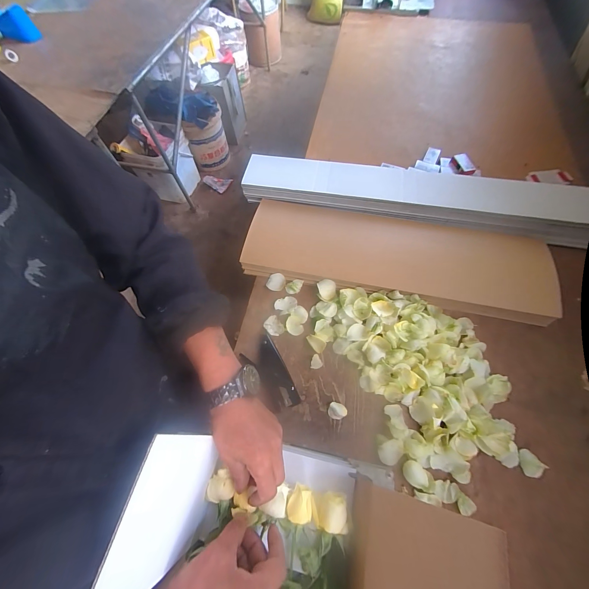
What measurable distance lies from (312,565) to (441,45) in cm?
171.4

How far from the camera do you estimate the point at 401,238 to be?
64.1cm

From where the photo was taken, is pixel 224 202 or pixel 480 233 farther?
pixel 224 202

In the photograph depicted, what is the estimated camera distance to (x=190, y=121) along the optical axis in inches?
56.39

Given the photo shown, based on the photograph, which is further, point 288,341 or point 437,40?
point 437,40

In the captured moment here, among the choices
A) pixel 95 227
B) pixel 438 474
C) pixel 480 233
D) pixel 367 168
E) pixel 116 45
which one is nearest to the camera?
pixel 95 227

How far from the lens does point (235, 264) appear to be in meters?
1.35

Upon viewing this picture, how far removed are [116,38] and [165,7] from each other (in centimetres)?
30.2

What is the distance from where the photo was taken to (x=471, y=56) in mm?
1075

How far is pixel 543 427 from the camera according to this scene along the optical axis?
49.3 centimetres

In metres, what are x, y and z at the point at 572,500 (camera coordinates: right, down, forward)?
(0.472, 0.350, 0.448)

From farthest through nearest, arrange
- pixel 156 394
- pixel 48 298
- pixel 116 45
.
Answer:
pixel 116 45 > pixel 156 394 > pixel 48 298

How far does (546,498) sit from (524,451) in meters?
0.07

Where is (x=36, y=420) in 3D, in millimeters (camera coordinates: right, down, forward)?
(-154, 75, 157)

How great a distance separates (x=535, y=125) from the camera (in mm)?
882

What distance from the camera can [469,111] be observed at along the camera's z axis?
918 mm

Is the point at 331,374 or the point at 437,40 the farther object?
the point at 437,40

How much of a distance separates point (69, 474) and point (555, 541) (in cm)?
68.1

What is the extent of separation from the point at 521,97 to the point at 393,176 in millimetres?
742

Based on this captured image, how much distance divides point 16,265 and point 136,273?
163 mm

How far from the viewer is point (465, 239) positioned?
63.2 cm

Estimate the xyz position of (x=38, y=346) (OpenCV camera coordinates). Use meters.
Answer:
(-0.153, 0.031, 0.158)

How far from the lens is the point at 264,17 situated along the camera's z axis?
188.0cm
